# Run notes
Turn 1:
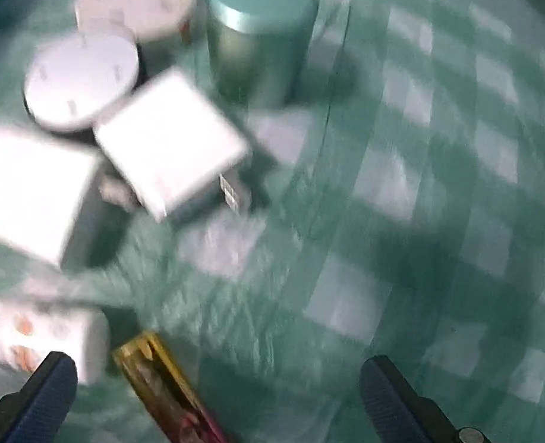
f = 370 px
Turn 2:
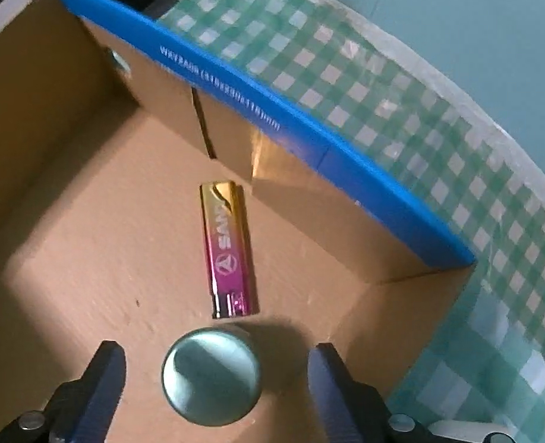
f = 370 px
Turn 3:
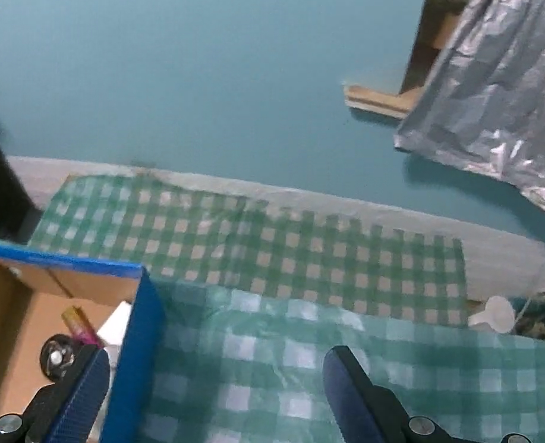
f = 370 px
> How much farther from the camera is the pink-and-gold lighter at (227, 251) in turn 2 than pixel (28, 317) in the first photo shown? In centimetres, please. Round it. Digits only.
8
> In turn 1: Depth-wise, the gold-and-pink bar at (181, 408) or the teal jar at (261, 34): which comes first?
teal jar
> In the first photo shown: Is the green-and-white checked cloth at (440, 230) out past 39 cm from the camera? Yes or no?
no
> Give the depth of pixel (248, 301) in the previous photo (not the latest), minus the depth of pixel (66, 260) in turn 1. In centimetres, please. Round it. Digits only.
7
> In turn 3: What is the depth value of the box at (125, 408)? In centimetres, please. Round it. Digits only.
28
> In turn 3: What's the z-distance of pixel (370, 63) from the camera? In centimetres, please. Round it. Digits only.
61
